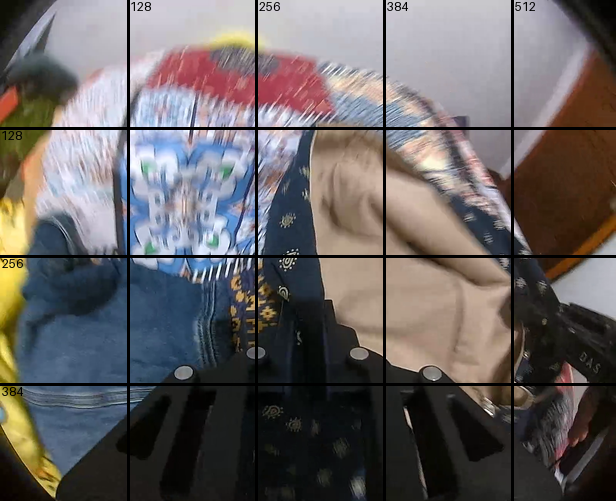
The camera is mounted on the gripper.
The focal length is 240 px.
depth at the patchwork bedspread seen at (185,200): 18.4cm
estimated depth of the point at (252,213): 21.4cm
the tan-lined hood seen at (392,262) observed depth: 14.6cm
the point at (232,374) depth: 6.0cm
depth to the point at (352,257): 15.4cm
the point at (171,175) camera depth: 16.9cm
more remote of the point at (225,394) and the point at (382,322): the point at (382,322)
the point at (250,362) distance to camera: 6.6cm
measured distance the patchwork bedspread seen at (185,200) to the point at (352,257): 14.7cm
